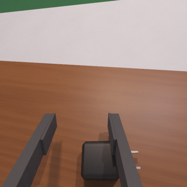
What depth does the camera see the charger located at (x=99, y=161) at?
approx. 4.6 in
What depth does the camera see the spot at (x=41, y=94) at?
approx. 7.5 in
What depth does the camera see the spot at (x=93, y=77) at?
approx. 7.5 in
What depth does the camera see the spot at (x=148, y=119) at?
approx. 5.9 in
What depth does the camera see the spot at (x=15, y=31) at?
approx. 11.2 in
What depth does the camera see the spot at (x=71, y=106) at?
approx. 6.8 in
